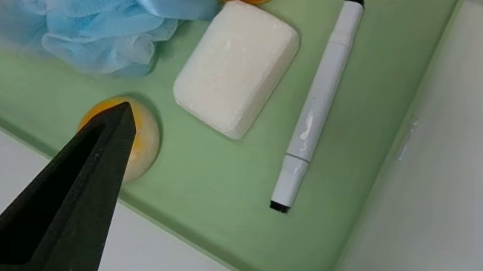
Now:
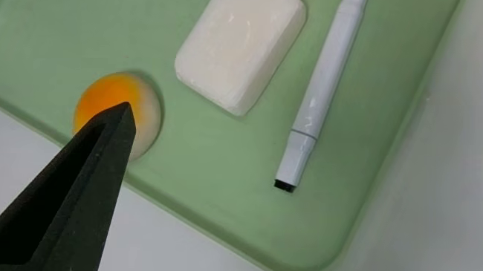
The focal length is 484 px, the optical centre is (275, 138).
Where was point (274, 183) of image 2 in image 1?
[269, 204]
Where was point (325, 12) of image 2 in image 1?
[317, 40]
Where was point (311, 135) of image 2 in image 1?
[305, 159]
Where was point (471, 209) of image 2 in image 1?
[455, 229]
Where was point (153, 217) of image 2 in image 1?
[152, 236]
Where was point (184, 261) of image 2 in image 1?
out of view
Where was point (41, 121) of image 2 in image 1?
[41, 141]
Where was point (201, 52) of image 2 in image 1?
[198, 78]
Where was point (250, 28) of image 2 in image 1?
[245, 56]
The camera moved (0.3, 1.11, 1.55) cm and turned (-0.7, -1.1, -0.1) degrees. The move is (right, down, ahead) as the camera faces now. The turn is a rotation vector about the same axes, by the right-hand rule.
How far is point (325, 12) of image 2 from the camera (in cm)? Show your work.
Match in image 1: (317, 40)
Lens distortion: small
Corrected for the turn = (317, 40) rotated by (0.7, 1.1, 0.1) degrees = (327, 34)
Disparity in y = 34 - 12 = 22 px
Pixels from centre = 34 - 138 = -104 px
Depth = (focal length * move down - pixels from centre * move ahead) / disparity = (484 * 1.11 - (-104) * 1.55) / 22 = (537.24 - (-161.2)) / 22 = 698.44 / 22 = 31.7 cm
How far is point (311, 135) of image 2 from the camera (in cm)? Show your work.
Match in image 1: (305, 159)
Lens distortion: small
Corrected for the turn = (305, 159) rotated by (0.7, 1.1, 0.1) degrees = (314, 153)
Disparity in y = 153 - 135 = 18 px
Pixels from centre = 153 - 138 = 15 px
Depth = (focal length * move down - pixels from centre * move ahead) / disparity = (484 * 1.11 - 15 * 1.55) / 18 = (537.24 - 23.25) / 18 = 513.99 / 18 = 28.6 cm
